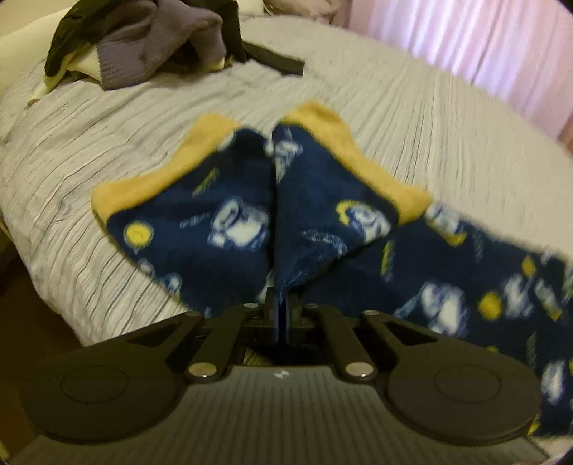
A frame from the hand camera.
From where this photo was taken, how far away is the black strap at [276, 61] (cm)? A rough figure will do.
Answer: I'd say 56 centimeters.
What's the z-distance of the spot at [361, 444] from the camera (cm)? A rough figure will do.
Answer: That's 4 centimeters.
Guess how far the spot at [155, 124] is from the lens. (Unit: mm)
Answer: Roughly 330 millimeters from the viewpoint.
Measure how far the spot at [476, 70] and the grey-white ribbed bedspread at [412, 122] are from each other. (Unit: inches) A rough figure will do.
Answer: It's about 60 inches.
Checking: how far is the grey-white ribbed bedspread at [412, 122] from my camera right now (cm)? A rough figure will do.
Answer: Estimated at 47 centimeters.
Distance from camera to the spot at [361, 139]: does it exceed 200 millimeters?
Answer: yes
